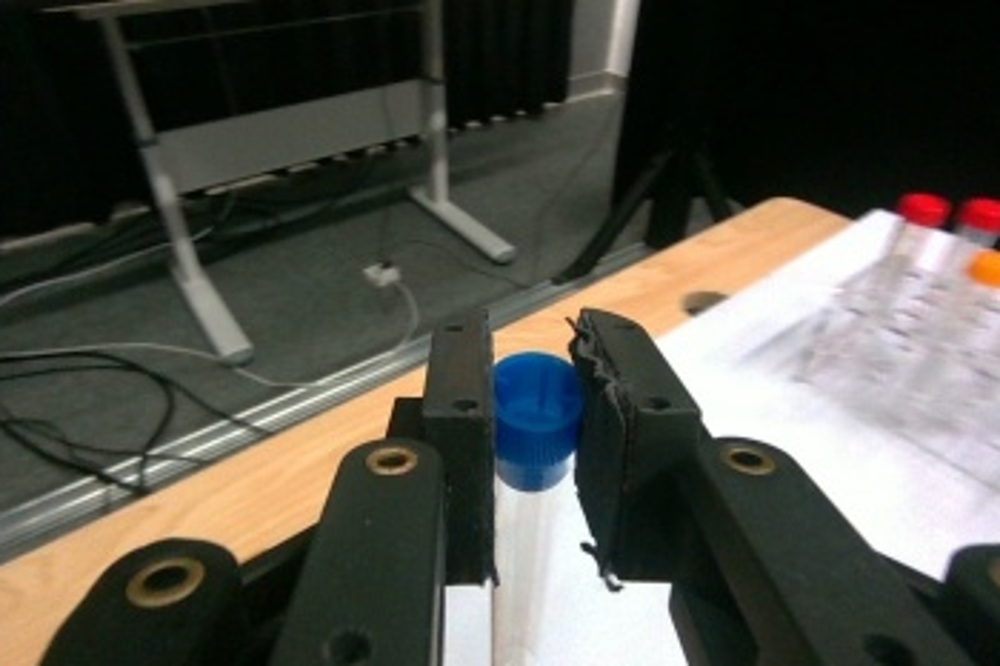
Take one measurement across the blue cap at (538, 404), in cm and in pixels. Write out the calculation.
True size ≈ 2.2 cm
Opposite edges: (538, 353), (538, 490)
Size in the image = 490 - 353 = 137 px
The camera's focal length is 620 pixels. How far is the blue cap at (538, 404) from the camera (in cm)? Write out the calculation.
Distance from the camera = focal length * true size / size in the image = 620 * 2.2 / 137 = 10.0 cm
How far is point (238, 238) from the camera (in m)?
1.81
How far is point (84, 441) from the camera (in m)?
1.21
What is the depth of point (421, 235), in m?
1.81
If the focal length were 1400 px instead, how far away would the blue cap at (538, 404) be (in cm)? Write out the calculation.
Distance from the camera = focal length * true size / size in the image = 1400 * 2.2 / 137 = 22.5 cm
